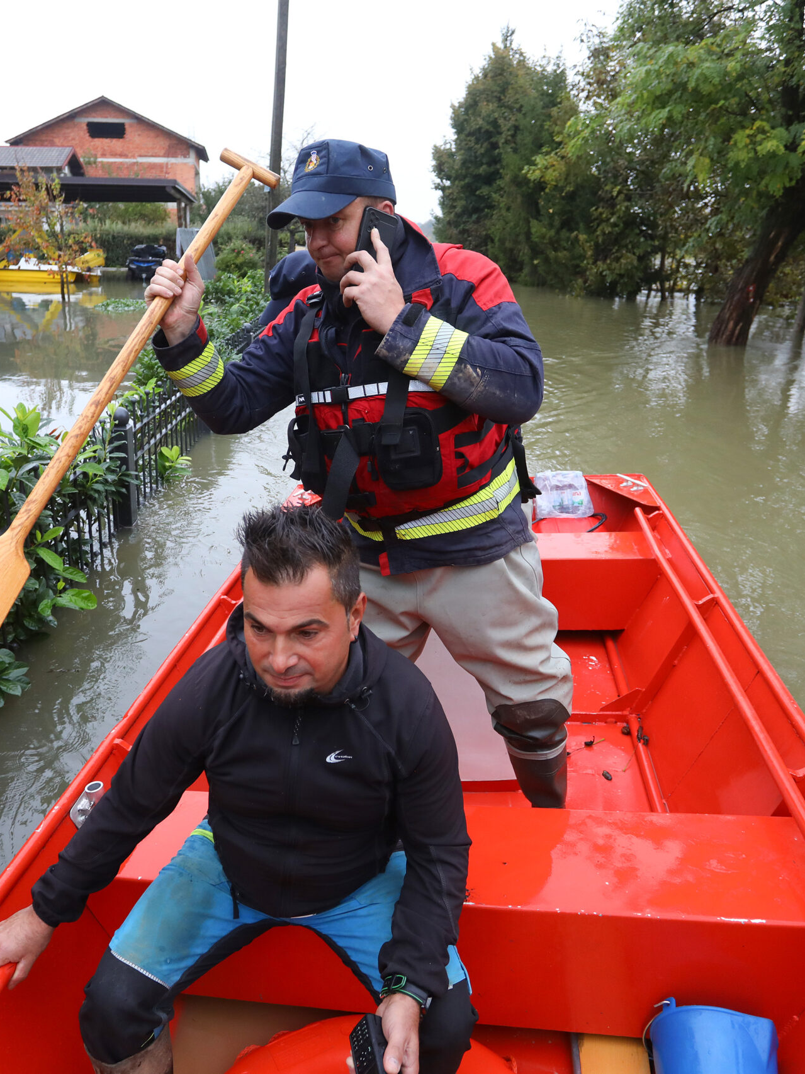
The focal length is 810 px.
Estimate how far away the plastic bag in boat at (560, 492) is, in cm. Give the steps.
Edge pixels: (534, 501), (591, 501)
Physical size ≈ 29.1 cm
Apparent size = 591 - 534 = 57 px
Distance from the camera = focal length · physical size / apparent size = 810 · 29.1 / 57 = 413.5 cm
